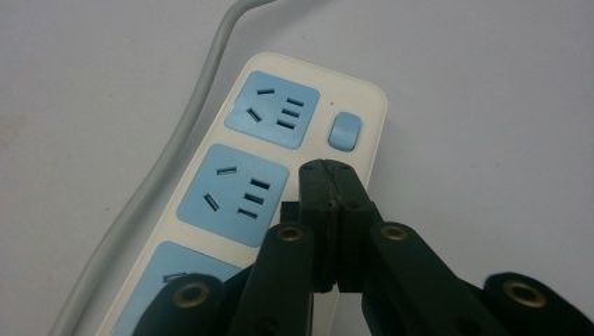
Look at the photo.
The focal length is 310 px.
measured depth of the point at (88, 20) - 18.8 centimetres
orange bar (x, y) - not visible
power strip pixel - (280, 140)
